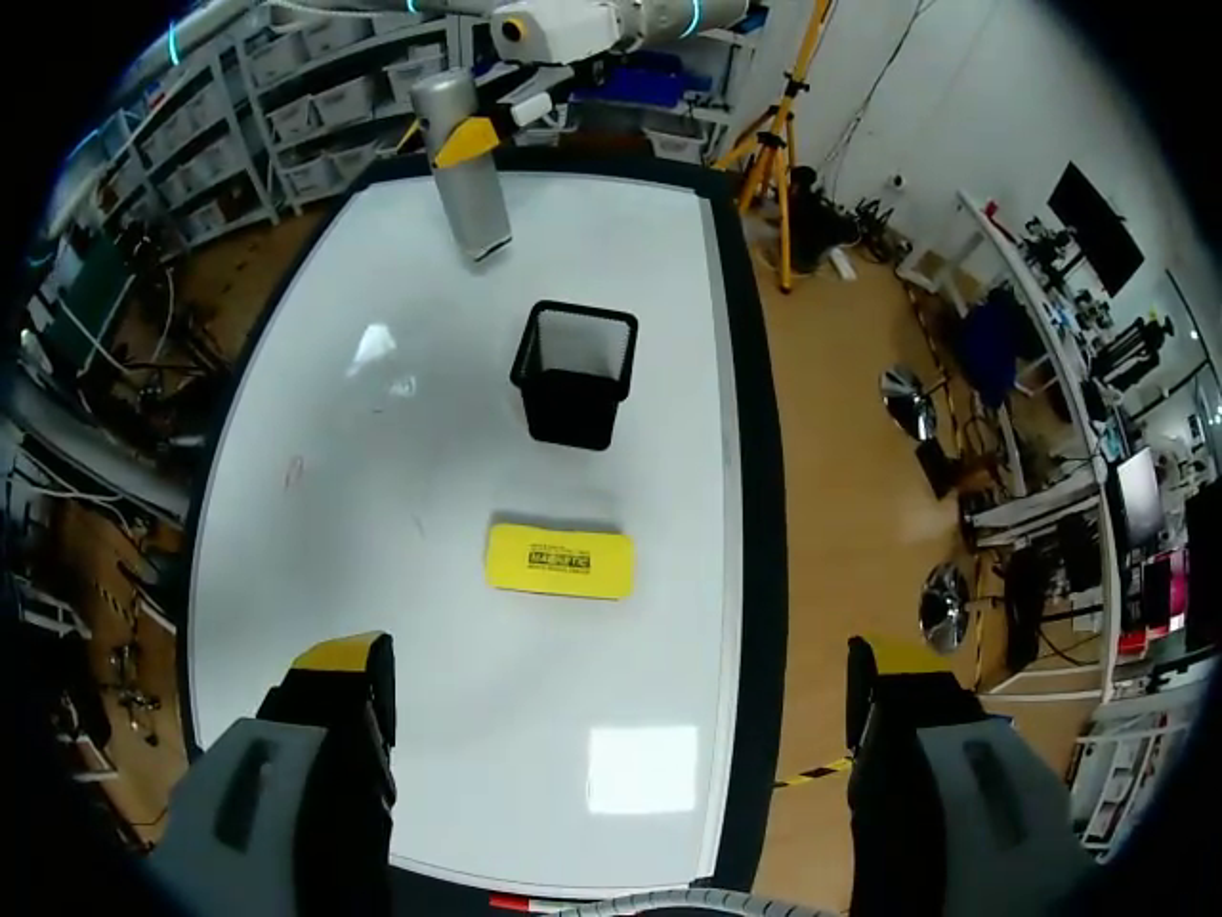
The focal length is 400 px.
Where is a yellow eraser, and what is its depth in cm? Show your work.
Position in the image: (587, 564)
Edge pixels: (488, 555), (630, 568)
Apparent size = sqrt((630 - 488)^2 + (568 - 555)^2) = 143 px
Real size: about 10.7 cm
Depth = focal length * real size / apparent size = 400 * 10.7 / 143 = 29.9 cm
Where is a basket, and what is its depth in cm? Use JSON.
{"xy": [569, 373], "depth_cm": 35.5}
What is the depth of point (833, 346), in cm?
149.2
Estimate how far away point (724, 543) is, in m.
0.34
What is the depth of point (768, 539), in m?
0.35
